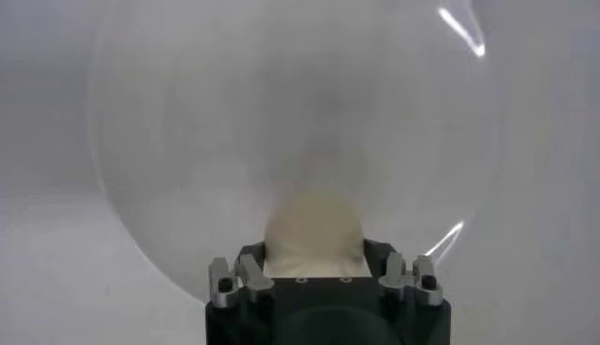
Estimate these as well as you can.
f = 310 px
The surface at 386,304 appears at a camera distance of 14.7cm.
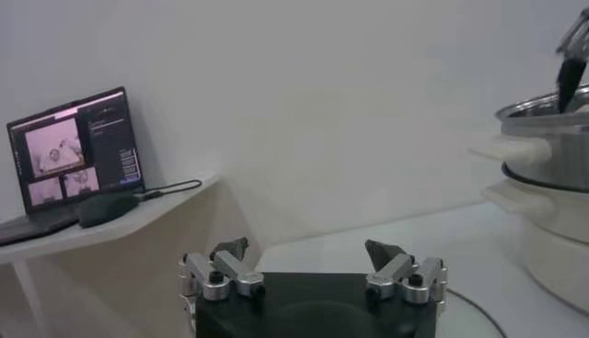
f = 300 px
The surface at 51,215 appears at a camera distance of 62.2cm.
